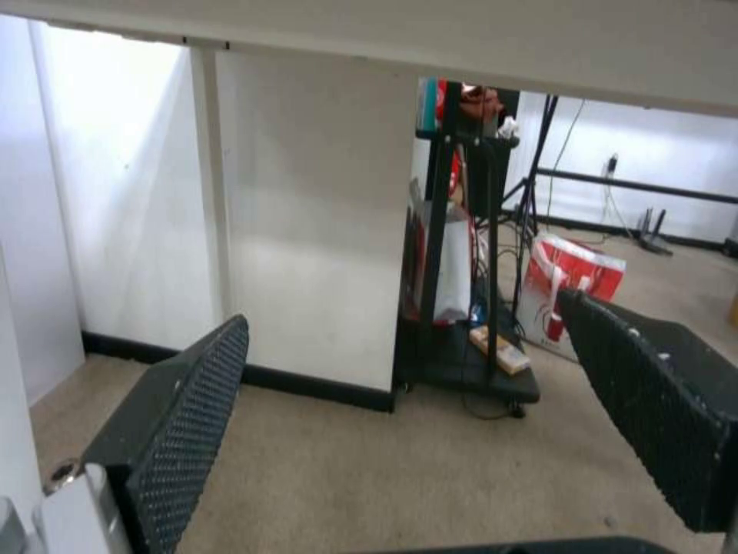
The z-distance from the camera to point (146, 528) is 0.067 metres.
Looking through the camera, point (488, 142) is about 0.932 metres away.
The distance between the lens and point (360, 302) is 0.952 metres.
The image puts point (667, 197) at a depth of 2.713 metres.
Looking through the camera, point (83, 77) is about 0.864 metres away.
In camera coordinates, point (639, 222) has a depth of 2.786 metres.
